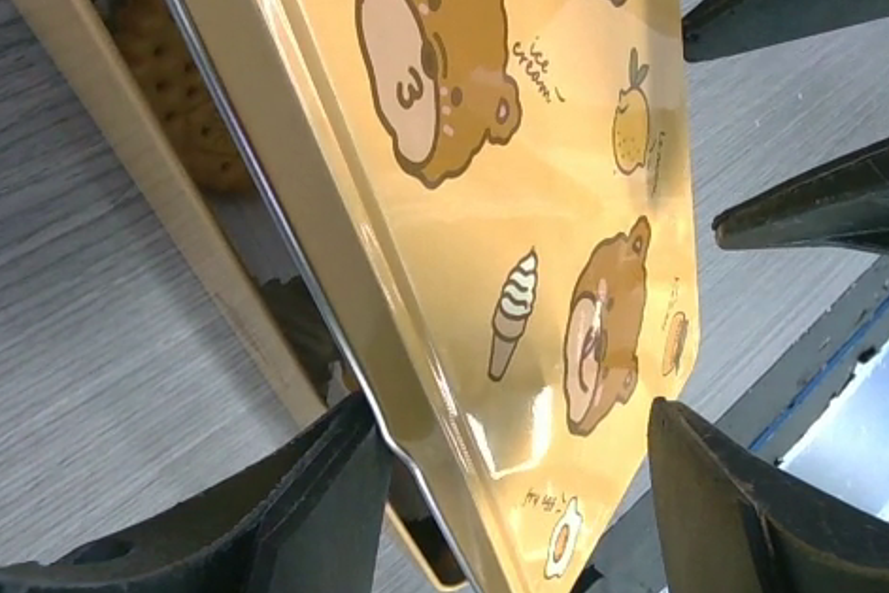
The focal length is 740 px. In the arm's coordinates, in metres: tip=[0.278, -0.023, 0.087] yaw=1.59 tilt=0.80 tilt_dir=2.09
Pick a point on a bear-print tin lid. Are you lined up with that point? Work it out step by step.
Bear-print tin lid: pixel (438, 50)
Where the gripper would land if lowered vertically: (517, 408)
Offset right in the image: about -0.014 m
Offset up in the image: about 0.070 m
Image right, in the arm's axes = (cos(yaw), sin(yaw)) = (cos(1.59), sin(1.59)) = (-0.019, 1.000)
Image up, in the arm's axes = (-sin(yaw), cos(yaw)) = (-1.000, -0.019)
Move = offset right * image right + offset up * image up = -0.014 * (-0.019, 1.000) + 0.070 * (-1.000, -0.019) = (-0.070, -0.015) m
Target = tip + move = (0.278, -0.023) + (-0.070, -0.015) = (0.208, -0.038) m
Distance to move = sqrt((-0.070)^2 + (-0.015)^2) = 0.072 m
Lined up (within 0.02 m)? 0.072 >= 0.02, so no
